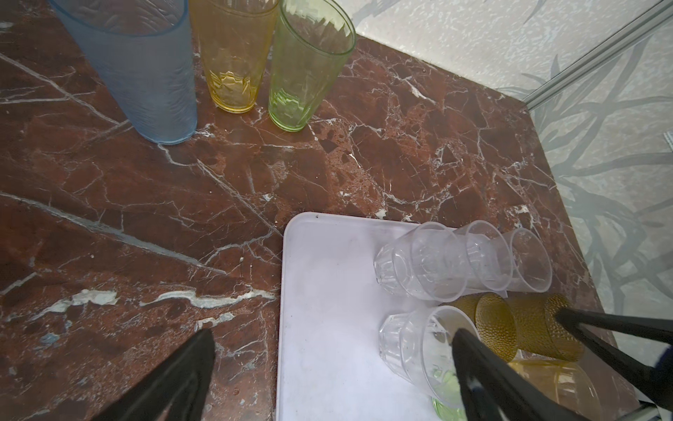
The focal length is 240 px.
Operator: What lateral direction in this image must the tall frosted blue-grey tumbler at (131,37) travel to become aligned with the gripper?
Robot: right
Operator: Would a 4.9 cm advance along the gripper axis move the fingertips beyond the level of the tray at (337,382)? Return a boolean.
Robot: False
Operator: in terms of distance from the camera, is the tall frosted blue-grey tumbler at (131,37) farther or closer than the tray at (337,382)?
Robot: closer
Operator: In comparison with the tray at (337,382), is the tall frosted blue-grey tumbler at (131,37) positioned left or right in the photo?
Robot: left
Operator: Gripper should close in on the tray at (337,382). Down or up in the image?
Robot: down
Operator: In screen terms, is the tall frosted blue-grey tumbler at (131,37) up or down from the tray at (337,382)?
Robot: up
